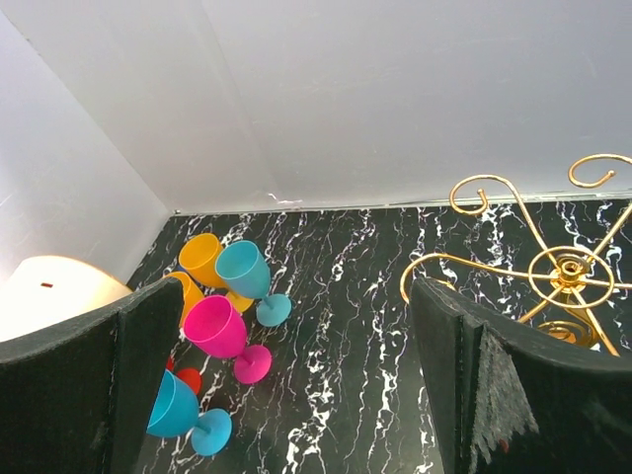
Question: Please verify whether the lens is less than 4 centimeters from the surface at (611, 361). Yes or no?
Answer: No.

Question: Which is closer to where the photo was taken from, the surface at (456, 375) or the surface at (558, 213)? Answer in a sentence.
Answer: Between the surface at (456, 375) and the surface at (558, 213), the one more in the foreground is the surface at (456, 375).

Question: Based on this photo, what's the distance between the surface at (338, 105) and the surface at (611, 361), in cm? Reply in plain English.
Answer: Straight-line distance, the surface at (338, 105) to the surface at (611, 361): 74.1 centimeters.

